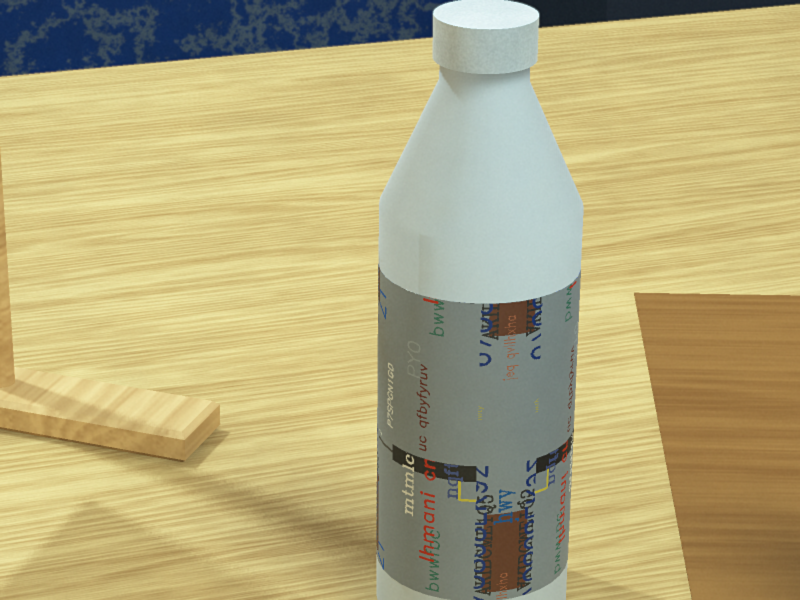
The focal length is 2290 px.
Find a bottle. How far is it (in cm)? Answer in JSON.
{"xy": [477, 328], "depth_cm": 65.3}
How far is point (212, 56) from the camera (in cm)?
387.5
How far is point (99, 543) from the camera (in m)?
0.75
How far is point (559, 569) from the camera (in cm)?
70.2
